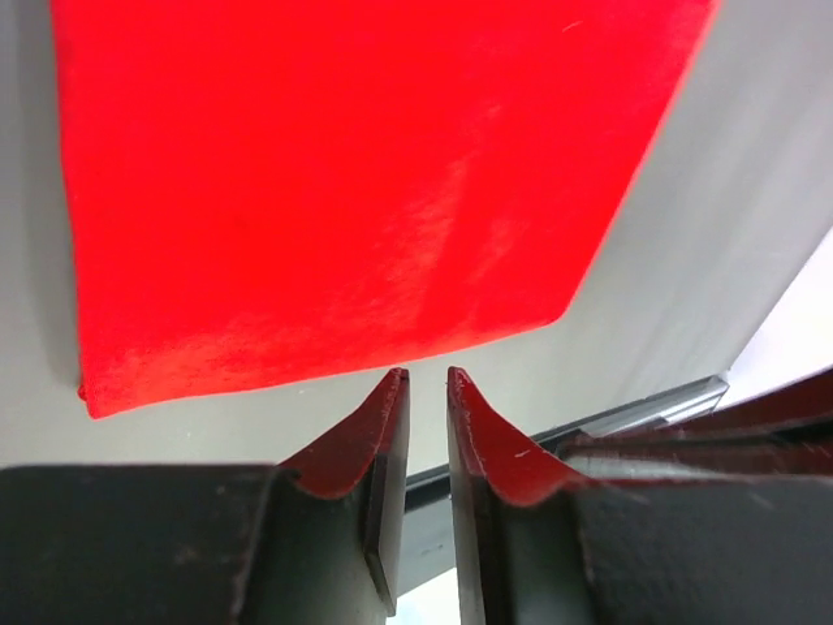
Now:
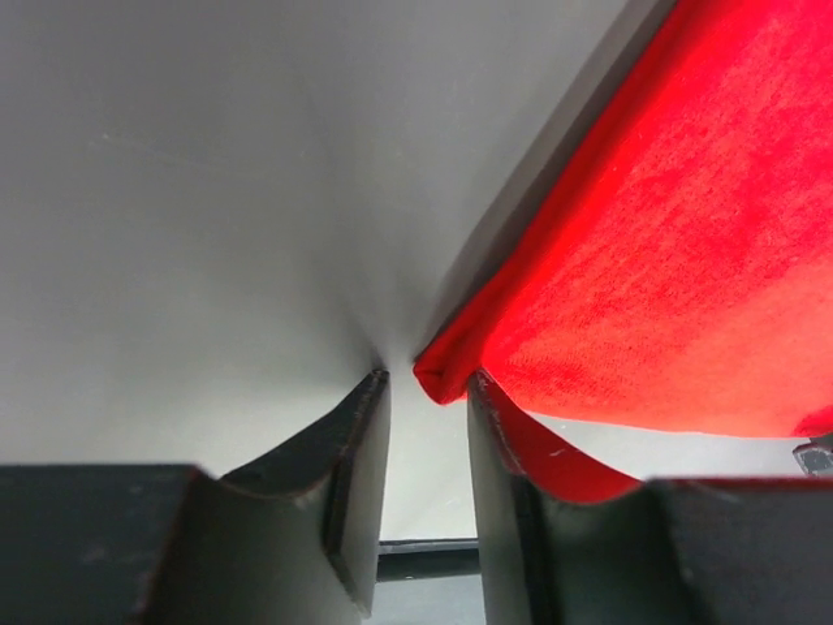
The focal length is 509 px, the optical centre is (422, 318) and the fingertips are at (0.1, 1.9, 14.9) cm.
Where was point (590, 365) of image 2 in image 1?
[247, 347]
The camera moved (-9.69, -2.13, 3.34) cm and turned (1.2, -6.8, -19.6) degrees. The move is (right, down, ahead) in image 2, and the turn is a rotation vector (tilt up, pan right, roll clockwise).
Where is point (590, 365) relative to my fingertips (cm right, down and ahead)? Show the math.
Match in image 1: (247, 347)
Lens distortion: small
Without the rotation = (247, 347) rotated by (-1.2, 6.8, 19.6) degrees = (310, 308)
Shift in x = 310 - 590 = -280 px
Pixels from centre = 310 - 422 = -112 px
Depth = (focal length × move right - pixels from centre × move ahead) / shift = (509 × (-9.69) - (-112) × 3.34) / (-280) = (-4932.21 - (-374.08)) / (-280) = -4558.13 / (-280) = 16.3 cm
Right of the camera = (x - centre x) × depth / focal length = (590 - 422) × 16.3 / 509 = 5.4 cm
Down from the camera = (y - centre y) × depth / focal length = (365 - 318) × 16.3 / 509 = 1.5 cm
Offset = (right, down, depth) - fingertips = (5.4, 1.5, 16.3) - (0.1, 1.9, 14.9) = (5.3, -0.4, 1.4) cm
Between the fingers? no
